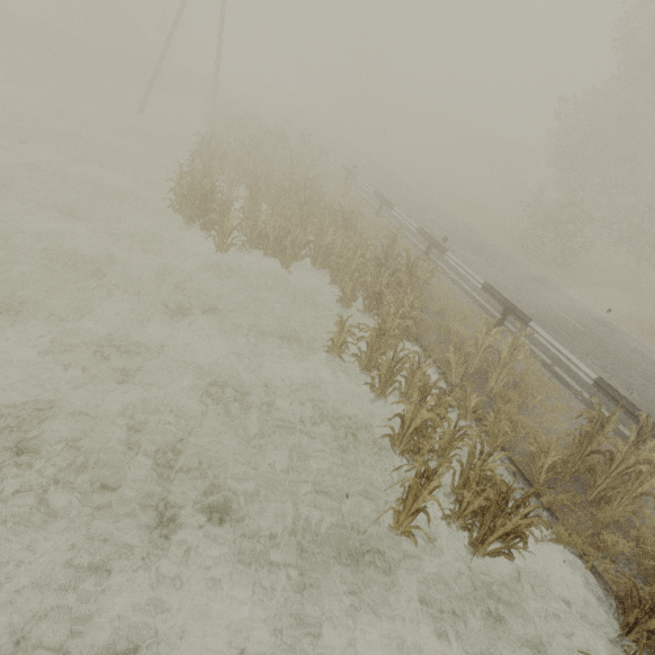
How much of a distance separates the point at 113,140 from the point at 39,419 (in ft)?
56.3

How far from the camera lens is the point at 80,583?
4.59 m

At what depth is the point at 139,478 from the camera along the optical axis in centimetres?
589

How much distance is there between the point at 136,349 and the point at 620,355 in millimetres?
14128

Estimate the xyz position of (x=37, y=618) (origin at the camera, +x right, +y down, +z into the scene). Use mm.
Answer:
(-2891, 2936, 4226)

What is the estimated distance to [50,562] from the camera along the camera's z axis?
4.71 metres

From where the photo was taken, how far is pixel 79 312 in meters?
8.78

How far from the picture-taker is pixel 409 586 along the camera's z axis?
5.40 meters

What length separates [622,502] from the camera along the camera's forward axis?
6.35 meters

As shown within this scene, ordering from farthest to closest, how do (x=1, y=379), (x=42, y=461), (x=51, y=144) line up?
(x=51, y=144) → (x=1, y=379) → (x=42, y=461)

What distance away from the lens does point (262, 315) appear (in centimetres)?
1064

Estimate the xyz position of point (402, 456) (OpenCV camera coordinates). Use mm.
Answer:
(1430, 2437, 7591)

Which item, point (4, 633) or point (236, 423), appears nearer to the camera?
point (4, 633)

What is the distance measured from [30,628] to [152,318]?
19.8 ft

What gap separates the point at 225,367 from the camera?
8.51 metres

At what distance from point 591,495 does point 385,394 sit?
4349 millimetres

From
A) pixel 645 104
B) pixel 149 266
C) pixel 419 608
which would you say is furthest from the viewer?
pixel 645 104

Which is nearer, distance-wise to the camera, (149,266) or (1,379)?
(1,379)

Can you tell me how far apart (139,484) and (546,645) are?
596 cm

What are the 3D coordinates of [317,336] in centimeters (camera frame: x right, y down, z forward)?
(-20, 25, 1051)

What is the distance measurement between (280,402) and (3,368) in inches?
173

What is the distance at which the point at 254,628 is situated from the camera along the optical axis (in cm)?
456
